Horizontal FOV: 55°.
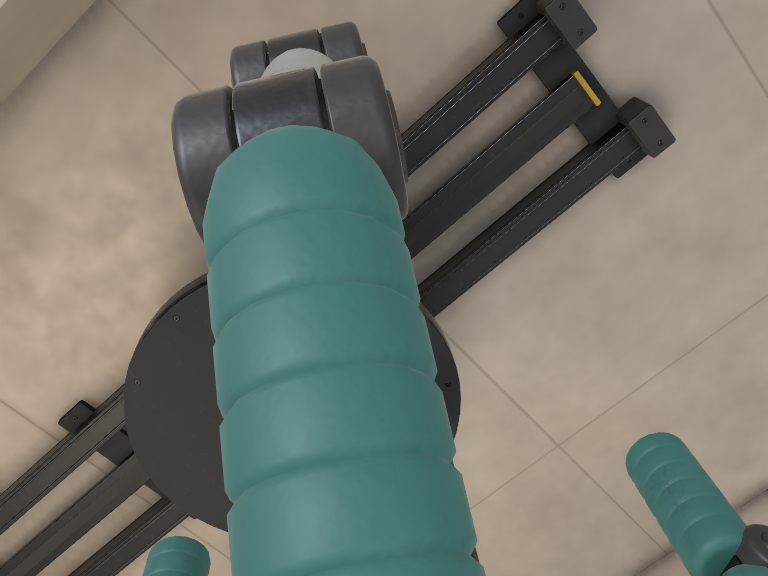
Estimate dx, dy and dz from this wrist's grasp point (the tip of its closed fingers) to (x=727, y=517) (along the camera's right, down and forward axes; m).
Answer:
(0.072, 0.025, -0.017)

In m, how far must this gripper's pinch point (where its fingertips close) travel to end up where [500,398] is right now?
1.130

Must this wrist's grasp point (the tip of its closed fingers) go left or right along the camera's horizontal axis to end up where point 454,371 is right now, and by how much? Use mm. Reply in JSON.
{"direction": "right", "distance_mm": 89}

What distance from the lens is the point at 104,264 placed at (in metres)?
1.106

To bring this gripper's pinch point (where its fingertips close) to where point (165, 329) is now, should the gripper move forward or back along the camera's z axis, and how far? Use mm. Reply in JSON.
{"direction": "forward", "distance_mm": 709}

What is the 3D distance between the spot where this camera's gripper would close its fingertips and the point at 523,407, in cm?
115.3

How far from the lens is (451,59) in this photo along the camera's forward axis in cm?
101.9

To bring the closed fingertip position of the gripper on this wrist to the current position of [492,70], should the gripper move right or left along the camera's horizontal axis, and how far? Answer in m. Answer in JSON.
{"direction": "right", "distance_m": 0.145}

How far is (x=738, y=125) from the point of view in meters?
1.095

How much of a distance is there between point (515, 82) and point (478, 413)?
0.574 metres

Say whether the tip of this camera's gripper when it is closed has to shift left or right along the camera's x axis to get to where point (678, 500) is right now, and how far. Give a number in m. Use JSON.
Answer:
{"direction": "right", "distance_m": 0.065}

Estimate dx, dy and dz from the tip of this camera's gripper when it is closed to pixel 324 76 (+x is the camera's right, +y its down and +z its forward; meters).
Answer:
(-0.006, -0.042, -0.114)

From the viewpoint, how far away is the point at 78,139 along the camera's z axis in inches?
40.27

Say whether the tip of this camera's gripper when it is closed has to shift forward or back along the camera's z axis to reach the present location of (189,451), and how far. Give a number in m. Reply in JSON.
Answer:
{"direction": "forward", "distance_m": 0.789}

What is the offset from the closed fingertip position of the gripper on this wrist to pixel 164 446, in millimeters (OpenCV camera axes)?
(-287, 182, 782)

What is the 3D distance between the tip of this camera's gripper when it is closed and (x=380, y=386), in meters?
0.130

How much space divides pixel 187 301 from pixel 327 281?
33.53 inches

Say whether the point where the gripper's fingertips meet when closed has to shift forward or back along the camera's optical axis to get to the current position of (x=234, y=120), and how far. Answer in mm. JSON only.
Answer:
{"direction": "back", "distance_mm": 115}

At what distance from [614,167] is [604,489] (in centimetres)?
64.5

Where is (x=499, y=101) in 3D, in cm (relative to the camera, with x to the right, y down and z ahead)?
(16.5, -26.6, 105.0)
